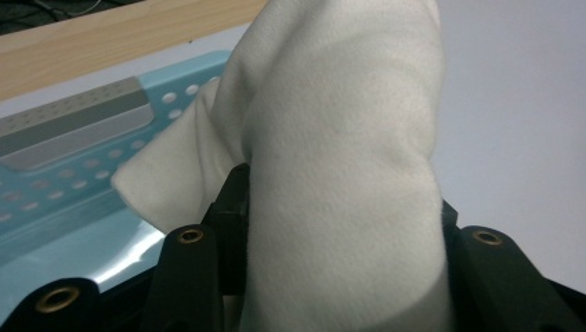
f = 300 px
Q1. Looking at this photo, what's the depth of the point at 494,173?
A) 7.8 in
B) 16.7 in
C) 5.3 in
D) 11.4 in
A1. D

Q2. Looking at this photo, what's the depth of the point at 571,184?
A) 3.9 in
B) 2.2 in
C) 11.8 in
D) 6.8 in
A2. C

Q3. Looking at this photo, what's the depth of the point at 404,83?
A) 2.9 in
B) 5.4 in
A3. A

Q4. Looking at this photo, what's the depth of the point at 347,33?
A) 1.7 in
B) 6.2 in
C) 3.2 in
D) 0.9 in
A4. C

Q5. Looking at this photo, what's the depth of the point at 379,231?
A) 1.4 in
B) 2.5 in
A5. B

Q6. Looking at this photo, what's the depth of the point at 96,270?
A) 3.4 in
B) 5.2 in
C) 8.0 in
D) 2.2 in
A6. C

